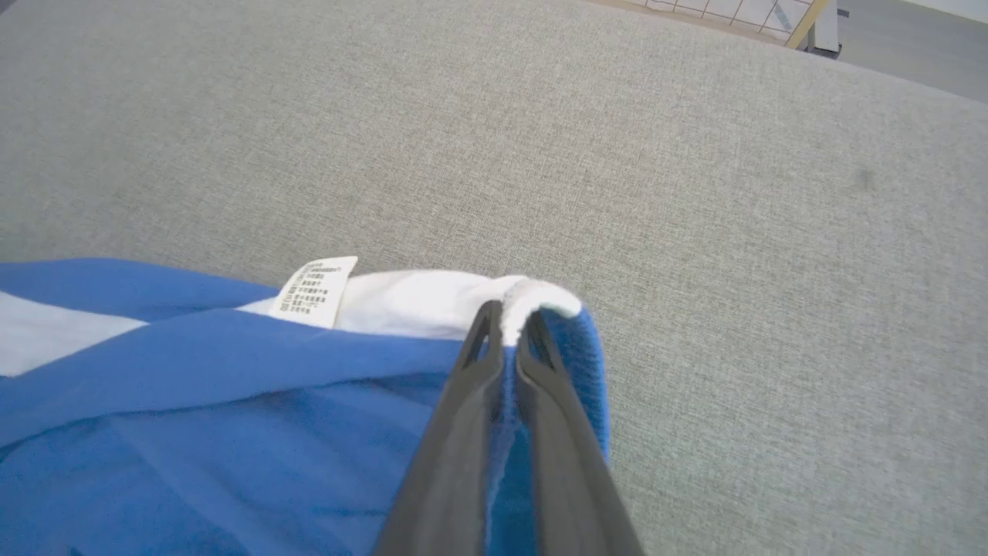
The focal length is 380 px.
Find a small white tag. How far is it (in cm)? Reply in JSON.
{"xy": [316, 291], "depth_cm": 13.5}
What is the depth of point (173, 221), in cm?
18.6
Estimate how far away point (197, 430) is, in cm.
13.3
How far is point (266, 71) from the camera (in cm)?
22.4
